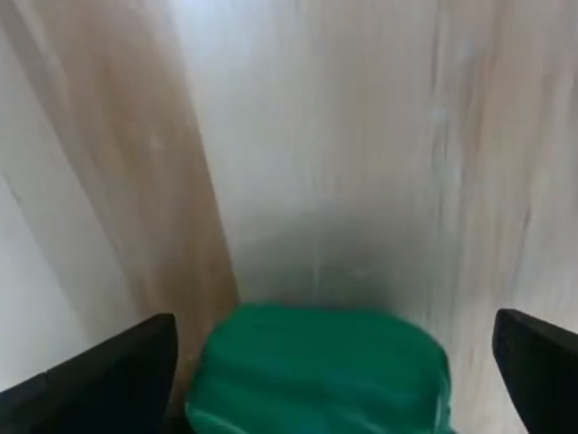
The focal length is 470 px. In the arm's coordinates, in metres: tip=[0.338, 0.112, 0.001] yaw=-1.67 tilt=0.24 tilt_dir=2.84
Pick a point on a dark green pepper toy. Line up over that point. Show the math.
Dark green pepper toy: at (321, 403)
Going straight down, the gripper lands at: (333, 333)
Gap right in the image ≈ -0.003 m
Gap up in the image ≈ 0.004 m
Image right, in the arm's axes = (cos(yaw), sin(yaw)) = (cos(-1.67), sin(-1.67)) = (-0.099, -0.995)
Image up, in the arm's axes = (-sin(yaw), cos(yaw)) = (0.995, -0.099)
Move = gap right × image right + gap up × image up = -0.003 × (-0.099, -0.995) + 0.004 × (0.995, -0.099) = (0.004, 0.003) m
Goal = tip + move = (0.338, 0.112) + (0.004, 0.003) = (0.342, 0.115) m
Length of the move = √(0.004² + 0.003²) = 0.005 m
Lined up before the move (within 0.02 m)? 0.005 < 0.02, so yes
